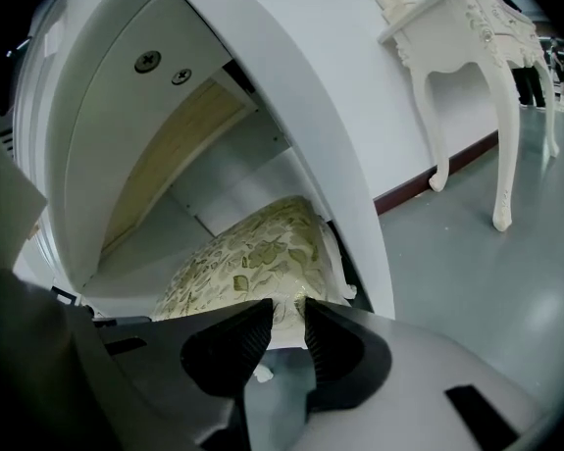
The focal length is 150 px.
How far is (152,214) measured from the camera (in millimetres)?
520

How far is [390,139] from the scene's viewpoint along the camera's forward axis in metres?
0.487

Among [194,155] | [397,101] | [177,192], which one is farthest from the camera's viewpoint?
[177,192]

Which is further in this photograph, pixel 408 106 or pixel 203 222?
pixel 203 222

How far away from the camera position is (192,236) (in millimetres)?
670

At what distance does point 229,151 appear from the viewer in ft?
1.818

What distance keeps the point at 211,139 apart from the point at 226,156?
298 mm

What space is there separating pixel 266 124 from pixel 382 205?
2.074 ft

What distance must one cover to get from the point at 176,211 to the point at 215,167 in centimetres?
29.5

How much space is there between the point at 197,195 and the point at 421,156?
1.097 metres

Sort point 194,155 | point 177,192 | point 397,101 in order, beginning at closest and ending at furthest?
point 194,155
point 397,101
point 177,192

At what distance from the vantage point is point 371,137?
495 millimetres

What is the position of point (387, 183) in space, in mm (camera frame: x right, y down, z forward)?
(495, -195, 584)

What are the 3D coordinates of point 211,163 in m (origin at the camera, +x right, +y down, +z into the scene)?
(-0.306, -0.266, 0.579)

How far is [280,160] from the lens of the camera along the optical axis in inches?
22.35

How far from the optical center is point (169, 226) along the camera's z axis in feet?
1.886

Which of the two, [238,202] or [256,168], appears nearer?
[256,168]

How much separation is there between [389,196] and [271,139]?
1.962 feet

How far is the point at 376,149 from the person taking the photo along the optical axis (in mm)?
516

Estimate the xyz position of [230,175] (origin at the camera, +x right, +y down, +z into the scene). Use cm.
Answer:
(-22.9, -21.5, 61.3)

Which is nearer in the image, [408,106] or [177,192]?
[408,106]

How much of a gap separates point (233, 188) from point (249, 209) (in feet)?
0.402

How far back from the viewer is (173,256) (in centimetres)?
53.7
